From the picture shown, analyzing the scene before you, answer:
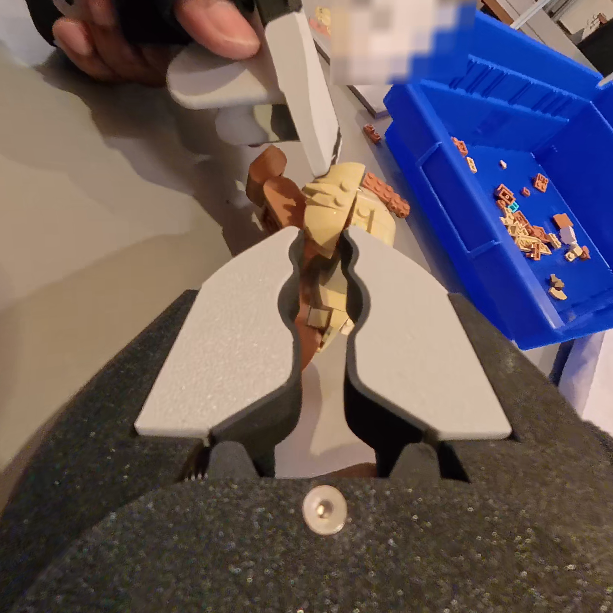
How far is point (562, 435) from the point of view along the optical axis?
6.5 cm

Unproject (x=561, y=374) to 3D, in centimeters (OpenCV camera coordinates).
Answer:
(19.0, 4.8, 27.3)

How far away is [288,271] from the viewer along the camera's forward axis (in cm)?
10.2

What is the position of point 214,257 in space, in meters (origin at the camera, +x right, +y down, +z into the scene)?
(-0.044, -0.025, 0.179)

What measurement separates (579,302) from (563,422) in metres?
0.32

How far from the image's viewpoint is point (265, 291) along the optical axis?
0.313 ft

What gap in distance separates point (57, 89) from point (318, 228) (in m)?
0.15

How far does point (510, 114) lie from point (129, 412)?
40.6 centimetres

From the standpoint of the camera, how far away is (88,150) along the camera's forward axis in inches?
6.63

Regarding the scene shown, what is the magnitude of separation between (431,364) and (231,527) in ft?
0.15

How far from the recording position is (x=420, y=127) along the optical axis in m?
0.24

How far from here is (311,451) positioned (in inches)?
6.58

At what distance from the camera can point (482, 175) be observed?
1.105ft

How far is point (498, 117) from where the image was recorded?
32.6 centimetres

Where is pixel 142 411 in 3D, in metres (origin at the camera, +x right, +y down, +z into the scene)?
(-0.029, 0.018, 0.070)

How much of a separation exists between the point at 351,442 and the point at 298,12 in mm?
176

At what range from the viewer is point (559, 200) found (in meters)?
0.40
